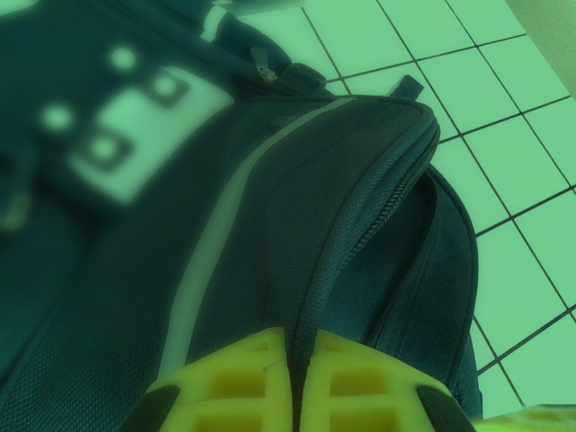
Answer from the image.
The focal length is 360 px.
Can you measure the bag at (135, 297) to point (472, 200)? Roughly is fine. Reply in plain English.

Just about 32 centimetres.

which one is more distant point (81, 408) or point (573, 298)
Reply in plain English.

Point (573, 298) is deeper.

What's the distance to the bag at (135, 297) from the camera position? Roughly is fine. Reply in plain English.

Close to 17 centimetres.

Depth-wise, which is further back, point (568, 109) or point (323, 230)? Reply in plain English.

It would be point (568, 109).

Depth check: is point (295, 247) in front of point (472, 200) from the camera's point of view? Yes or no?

yes

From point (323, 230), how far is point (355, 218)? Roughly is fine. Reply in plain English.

I get 1 centimetre.

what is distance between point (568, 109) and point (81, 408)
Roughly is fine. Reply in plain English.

It comes to 56 centimetres.

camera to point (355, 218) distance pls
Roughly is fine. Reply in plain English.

Approximately 9 centimetres.

